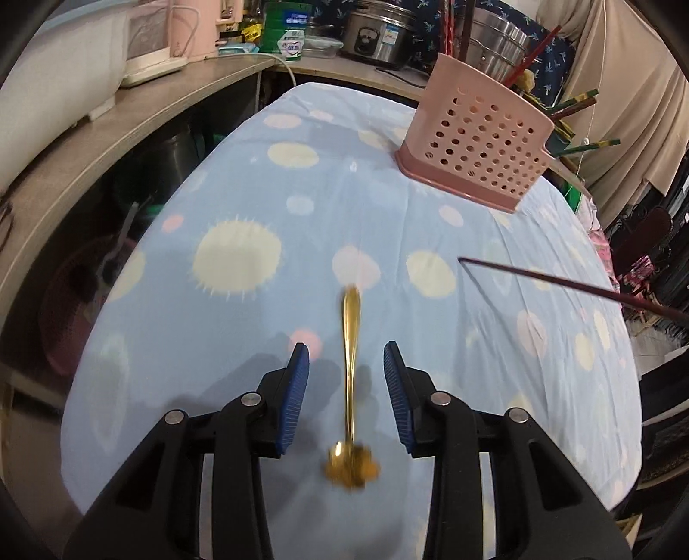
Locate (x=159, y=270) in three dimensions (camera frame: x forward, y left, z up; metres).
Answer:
(0.147, 0.126, 0.006)

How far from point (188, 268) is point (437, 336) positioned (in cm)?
17.5

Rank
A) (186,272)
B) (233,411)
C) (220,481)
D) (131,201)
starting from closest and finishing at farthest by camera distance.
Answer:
(220,481)
(233,411)
(186,272)
(131,201)

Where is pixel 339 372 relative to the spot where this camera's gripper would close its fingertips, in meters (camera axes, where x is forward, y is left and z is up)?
(0.012, 0.003, -0.018)

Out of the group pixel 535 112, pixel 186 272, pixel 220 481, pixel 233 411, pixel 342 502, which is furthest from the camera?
pixel 535 112

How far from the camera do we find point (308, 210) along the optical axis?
0.677 feet

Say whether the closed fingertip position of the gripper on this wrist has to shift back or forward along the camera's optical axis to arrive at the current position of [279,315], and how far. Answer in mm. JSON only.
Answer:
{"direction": "forward", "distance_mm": 22}

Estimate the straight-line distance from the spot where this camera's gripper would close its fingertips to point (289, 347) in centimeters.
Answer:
3.4

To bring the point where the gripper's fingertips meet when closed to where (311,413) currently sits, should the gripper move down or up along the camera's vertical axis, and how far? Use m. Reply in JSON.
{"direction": "down", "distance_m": 0.036}

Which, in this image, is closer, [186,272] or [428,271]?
[186,272]

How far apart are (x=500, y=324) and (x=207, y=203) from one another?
259 mm

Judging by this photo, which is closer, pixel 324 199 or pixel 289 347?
pixel 289 347

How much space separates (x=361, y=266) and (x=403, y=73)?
2.909 feet

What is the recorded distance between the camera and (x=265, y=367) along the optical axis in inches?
5.29

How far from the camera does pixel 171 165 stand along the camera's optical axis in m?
0.414

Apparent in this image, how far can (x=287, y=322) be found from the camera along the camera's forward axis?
0.152 metres

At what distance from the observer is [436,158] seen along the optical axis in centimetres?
25.6

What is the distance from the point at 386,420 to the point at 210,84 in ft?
1.429

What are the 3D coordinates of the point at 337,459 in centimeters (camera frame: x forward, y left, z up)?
(11.4, 0.4, -9.3)

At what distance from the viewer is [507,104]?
18.4 centimetres

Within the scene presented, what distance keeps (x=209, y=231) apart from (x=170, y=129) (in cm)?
40.4

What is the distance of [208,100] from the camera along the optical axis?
1.494 ft

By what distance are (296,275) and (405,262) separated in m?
0.084

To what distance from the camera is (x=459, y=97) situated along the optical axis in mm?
193

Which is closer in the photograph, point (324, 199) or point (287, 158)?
point (324, 199)

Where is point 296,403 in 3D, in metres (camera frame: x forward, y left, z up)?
(0.090, 0.018, -0.046)

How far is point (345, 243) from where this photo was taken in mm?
196
